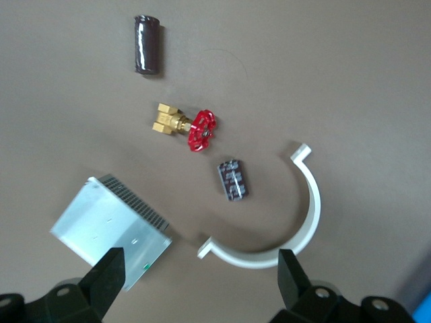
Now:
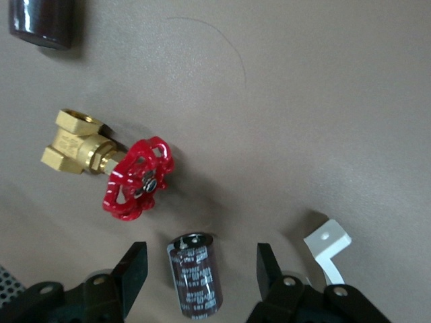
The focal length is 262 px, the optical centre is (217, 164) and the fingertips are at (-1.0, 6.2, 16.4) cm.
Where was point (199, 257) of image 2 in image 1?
[234, 167]
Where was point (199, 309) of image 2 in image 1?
[236, 194]
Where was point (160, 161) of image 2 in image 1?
[210, 120]
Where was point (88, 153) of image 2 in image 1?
[175, 122]
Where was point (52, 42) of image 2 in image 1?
[151, 72]
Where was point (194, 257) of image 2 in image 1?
[232, 167]
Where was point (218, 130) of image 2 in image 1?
[236, 104]
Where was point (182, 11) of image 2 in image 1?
[210, 45]
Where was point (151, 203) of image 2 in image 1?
[207, 143]
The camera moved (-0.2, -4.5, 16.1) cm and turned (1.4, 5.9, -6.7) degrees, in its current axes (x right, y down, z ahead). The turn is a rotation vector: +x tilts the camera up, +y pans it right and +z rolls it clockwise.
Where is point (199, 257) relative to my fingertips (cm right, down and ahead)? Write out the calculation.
In image 1: (234, 167)
Lens distortion: small
With the camera's turn undone = (234, 167) rotated by (-1.4, -5.9, 6.7) degrees = (206, 174)
Disparity in y = 174 − 257 = -83 px
Pixels from centre = 174 − 164 = 10 px
Depth = (focal length × move down − pixels from centre × move ahead) ÷ disparity = (262 × (-4.5) − 10 × 16.1) ÷ (-83) = (-1179 − 161) ÷ (-83) = -1340 ÷ (-83) = 16.1 cm
Right of the camera = (x − centre x) × depth ÷ focal length = (199 − 217) × 16.1 ÷ 262 = -1.1 cm
Down from the camera = (y − centre y) × depth ÷ focal length = (257 − 164) × 16.1 ÷ 262 = 5.7 cm
From the fingertips = (right, down, depth) − fingertips = (-1.1, 5.7, 16.1) − (-1.0, 6.2, 16.4) = (-0.1, -0.5, -0.3) cm
Between the fingers? yes
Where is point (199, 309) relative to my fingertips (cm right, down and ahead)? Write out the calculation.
In image 1: (236, 194)
Lens distortion: small
With the camera's turn undone = (236, 194) rotated by (-1.4, -5.9, 6.7) degrees = (205, 201)
Disparity in y = 201 − 309 = -108 px
Pixels from centre = 201 − 164 = 37 px
Depth = (focal length × move down − pixels from centre × move ahead) ÷ disparity = (262 × (-4.5) − 37 × 16.1) ÷ (-108) = (-1179 − 595.7) ÷ (-108) = -1774.7 ÷ (-108) = 16.4 cm
Right of the camera = (x − centre x) × depth ÷ focal length = (199 − 217) × 16.4 ÷ 262 = -1.1 cm
Down from the camera = (y − centre y) × depth ÷ focal length = (309 − 164) × 16.4 ÷ 262 = 9.1 cm
From the fingertips = (right, down, depth) − fingertips = (-1.1, 9.1, 16.4) − (-1.0, 6.2, 16.4) = (-0.1, 2.9, 0.0) cm
Between the fingers? no
